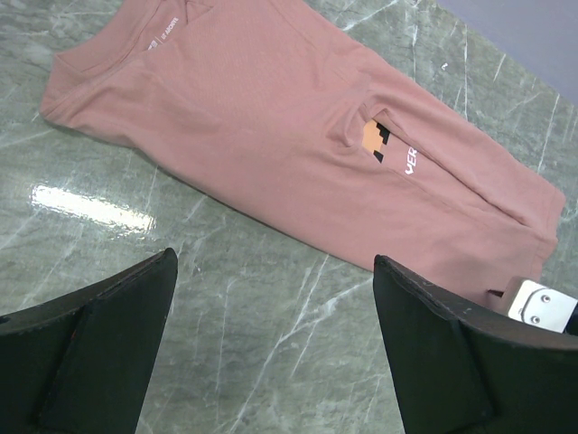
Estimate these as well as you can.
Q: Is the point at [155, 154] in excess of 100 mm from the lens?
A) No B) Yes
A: B)
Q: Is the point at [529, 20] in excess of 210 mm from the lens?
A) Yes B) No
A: A)
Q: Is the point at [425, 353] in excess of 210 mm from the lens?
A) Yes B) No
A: B)
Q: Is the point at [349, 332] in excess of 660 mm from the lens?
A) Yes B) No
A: B)
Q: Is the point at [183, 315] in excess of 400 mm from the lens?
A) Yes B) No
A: B)
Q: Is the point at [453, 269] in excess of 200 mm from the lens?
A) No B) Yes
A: B)
